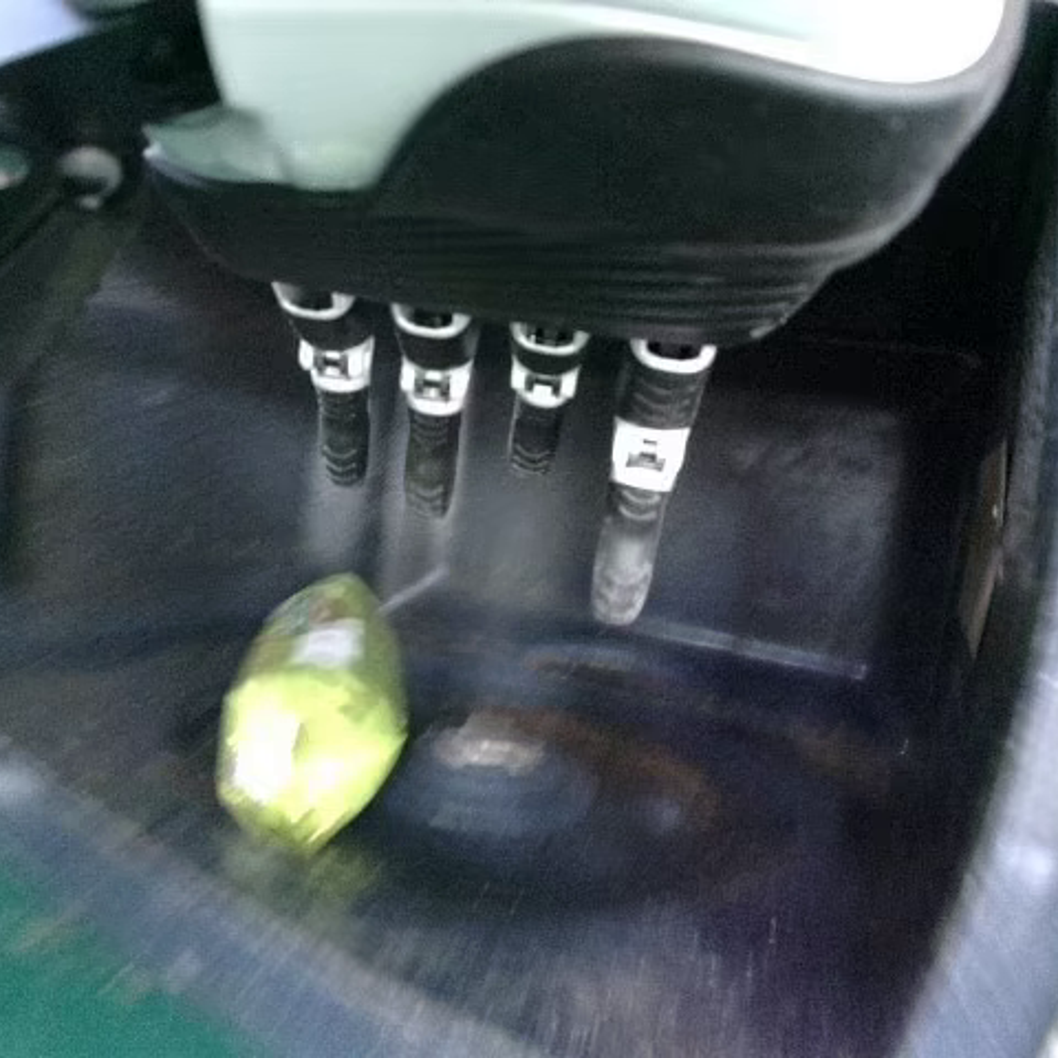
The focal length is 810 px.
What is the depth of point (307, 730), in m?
0.23
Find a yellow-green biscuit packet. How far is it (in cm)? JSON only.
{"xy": [314, 704], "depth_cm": 23.6}
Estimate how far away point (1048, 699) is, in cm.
8.9
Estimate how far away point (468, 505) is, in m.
0.49
